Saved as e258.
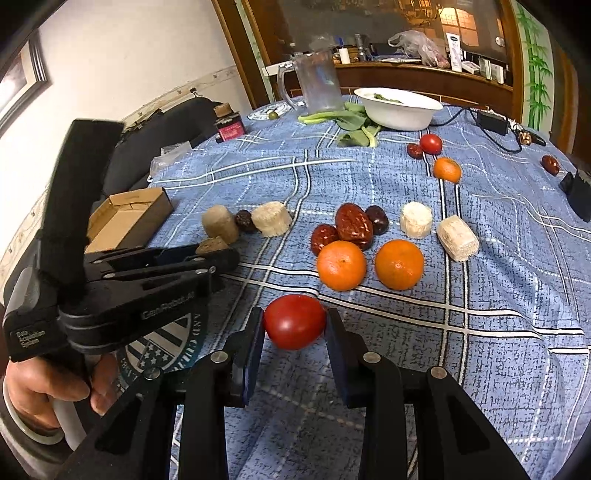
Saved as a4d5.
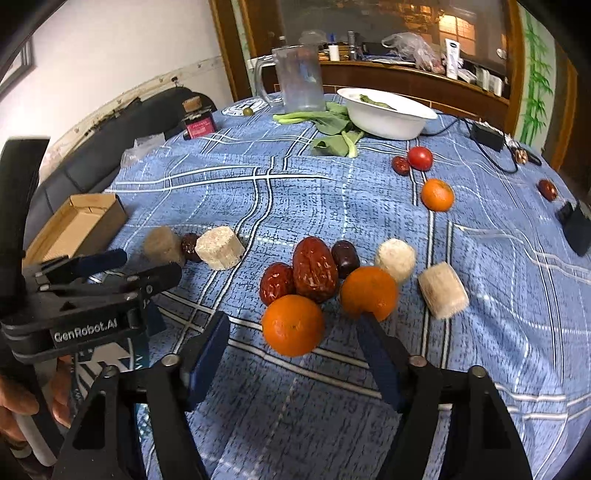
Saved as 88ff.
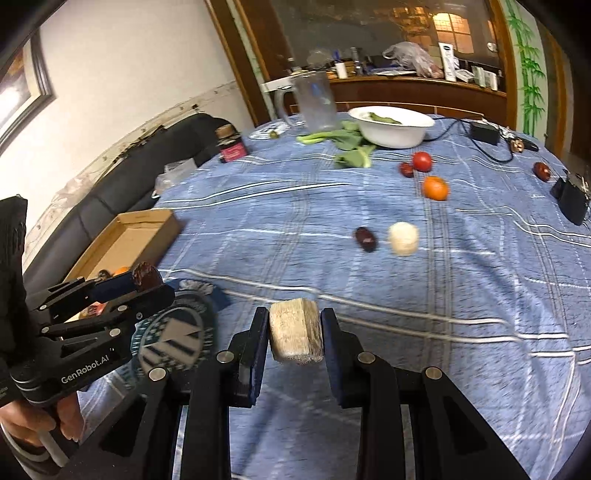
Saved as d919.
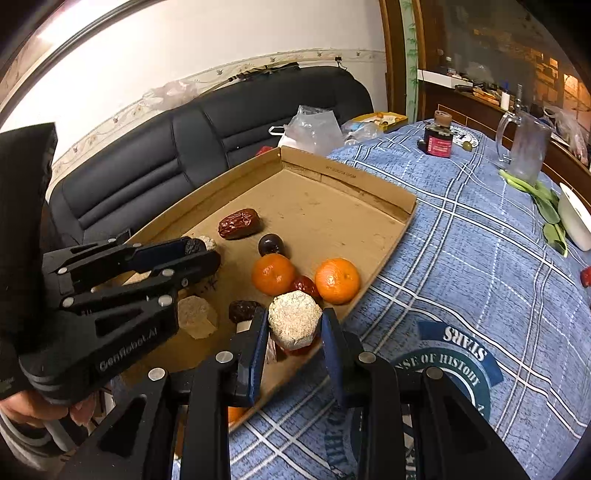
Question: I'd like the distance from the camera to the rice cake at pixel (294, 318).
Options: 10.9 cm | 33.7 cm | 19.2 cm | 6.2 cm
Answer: 10.9 cm

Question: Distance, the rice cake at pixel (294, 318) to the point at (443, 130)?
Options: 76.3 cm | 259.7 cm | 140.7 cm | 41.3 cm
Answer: 41.3 cm

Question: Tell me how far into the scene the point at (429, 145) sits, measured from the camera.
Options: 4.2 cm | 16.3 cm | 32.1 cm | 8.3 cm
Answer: 32.1 cm

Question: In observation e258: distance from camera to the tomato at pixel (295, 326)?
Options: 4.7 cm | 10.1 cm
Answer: 10.1 cm

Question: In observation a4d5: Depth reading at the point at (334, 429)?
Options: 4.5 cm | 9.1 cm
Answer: 9.1 cm

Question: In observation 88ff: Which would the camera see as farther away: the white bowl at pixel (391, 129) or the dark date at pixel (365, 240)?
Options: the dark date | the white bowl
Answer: the white bowl

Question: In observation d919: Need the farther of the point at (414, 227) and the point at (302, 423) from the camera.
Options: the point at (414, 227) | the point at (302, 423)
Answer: the point at (414, 227)

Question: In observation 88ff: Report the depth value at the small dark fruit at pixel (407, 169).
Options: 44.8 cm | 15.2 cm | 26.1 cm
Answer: 26.1 cm

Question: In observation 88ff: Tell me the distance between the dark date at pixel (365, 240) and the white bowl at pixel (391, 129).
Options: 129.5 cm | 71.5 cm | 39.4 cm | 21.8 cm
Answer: 21.8 cm

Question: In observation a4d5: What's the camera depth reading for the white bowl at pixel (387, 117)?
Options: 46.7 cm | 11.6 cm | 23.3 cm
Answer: 23.3 cm

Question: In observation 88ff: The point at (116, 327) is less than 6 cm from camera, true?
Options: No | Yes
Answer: No

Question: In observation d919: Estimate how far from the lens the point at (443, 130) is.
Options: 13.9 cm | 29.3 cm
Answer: 29.3 cm

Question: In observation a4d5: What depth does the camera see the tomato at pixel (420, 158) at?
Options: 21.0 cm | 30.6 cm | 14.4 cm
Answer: 21.0 cm

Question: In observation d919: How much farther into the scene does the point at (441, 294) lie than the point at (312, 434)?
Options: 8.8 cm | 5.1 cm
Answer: 5.1 cm

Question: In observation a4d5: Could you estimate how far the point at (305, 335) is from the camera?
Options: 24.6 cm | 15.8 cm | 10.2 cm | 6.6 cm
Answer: 10.2 cm

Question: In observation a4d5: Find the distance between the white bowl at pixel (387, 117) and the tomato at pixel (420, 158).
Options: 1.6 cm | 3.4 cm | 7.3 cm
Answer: 7.3 cm

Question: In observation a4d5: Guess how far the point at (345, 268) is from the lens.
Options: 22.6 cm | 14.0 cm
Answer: 14.0 cm

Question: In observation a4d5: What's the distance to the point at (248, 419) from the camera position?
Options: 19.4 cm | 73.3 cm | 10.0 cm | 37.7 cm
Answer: 10.0 cm

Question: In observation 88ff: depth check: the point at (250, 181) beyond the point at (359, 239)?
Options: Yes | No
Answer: Yes

